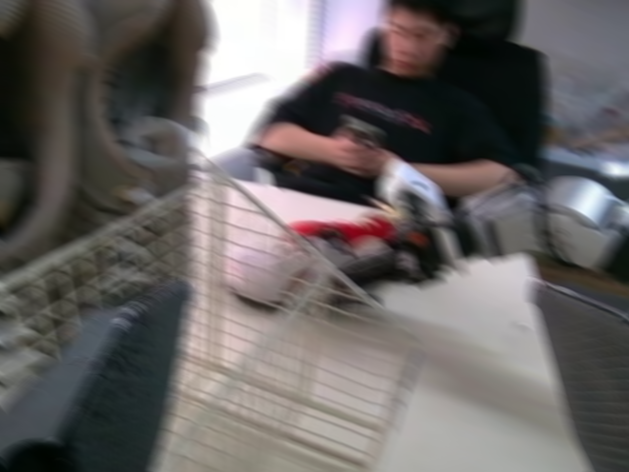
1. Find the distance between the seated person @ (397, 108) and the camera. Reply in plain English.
The distance from the camera to the seated person @ (397, 108) is 48.4 inches.
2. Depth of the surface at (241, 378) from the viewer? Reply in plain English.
The range from the camera to the surface at (241, 378) is 7.8 inches.
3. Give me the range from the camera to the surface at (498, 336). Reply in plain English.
The range from the camera to the surface at (498, 336) is 19.7 inches.
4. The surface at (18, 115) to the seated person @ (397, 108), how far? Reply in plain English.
distance from the surface at (18, 115) to the seated person @ (397, 108) is roughly 44.4 inches
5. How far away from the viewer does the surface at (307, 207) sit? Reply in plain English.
The surface at (307, 207) is at a depth of 29.0 inches.
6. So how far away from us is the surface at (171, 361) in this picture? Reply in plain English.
The camera sees the surface at (171, 361) at a depth of 3.5 inches.
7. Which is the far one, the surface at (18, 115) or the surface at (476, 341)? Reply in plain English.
From the camera's viewpoint, the farther of the surface at (18, 115) and the surface at (476, 341) is the surface at (476, 341).
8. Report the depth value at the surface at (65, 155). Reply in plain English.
From the lens, the surface at (65, 155) is about 7.2 inches away.
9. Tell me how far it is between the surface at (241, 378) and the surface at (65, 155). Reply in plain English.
In the real scene, the surface at (241, 378) and the surface at (65, 155) are separated by 4.3 inches, point to point.
